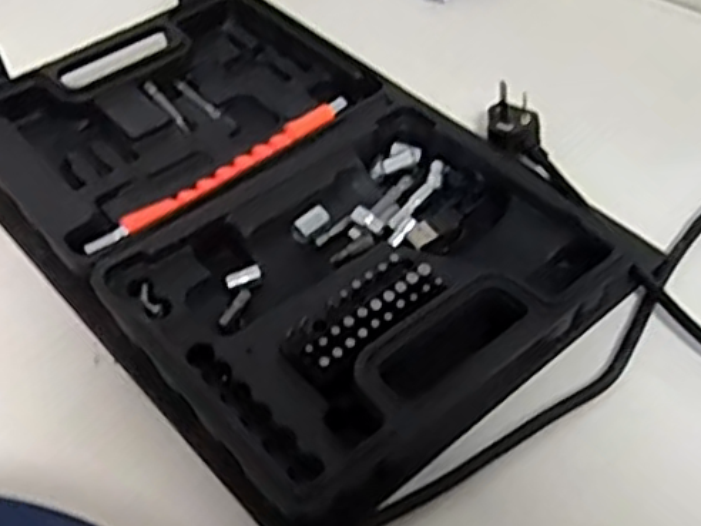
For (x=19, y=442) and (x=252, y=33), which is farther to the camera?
(x=252, y=33)

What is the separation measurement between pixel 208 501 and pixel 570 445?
162mm

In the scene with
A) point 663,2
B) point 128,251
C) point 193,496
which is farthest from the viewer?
point 663,2

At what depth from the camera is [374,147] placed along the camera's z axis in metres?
0.487

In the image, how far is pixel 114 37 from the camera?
1.815 feet

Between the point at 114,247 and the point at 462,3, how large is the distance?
1.109 ft

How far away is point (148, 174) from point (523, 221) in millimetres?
208

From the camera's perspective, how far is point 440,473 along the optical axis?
1.233 feet

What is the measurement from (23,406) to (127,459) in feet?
0.197

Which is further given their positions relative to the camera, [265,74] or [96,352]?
[265,74]

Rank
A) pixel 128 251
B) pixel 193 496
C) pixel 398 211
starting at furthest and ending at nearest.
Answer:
pixel 398 211, pixel 128 251, pixel 193 496

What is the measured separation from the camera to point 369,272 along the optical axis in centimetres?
39.8

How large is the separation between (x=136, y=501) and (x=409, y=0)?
0.422m

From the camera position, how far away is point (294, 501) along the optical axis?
335 millimetres

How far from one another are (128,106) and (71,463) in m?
0.227

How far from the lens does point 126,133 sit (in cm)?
49.9

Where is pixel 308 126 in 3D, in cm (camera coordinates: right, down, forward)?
(-2.4, -7.7, 49.0)

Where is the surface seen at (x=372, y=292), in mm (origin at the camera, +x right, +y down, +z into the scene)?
(10, 14, 399)

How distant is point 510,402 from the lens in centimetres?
40.2

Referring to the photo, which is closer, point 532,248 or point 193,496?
point 193,496

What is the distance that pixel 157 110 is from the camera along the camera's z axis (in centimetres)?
51.3

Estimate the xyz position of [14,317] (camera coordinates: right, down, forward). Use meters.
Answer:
(-0.172, 0.028, 0.441)

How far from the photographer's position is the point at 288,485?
0.337 m
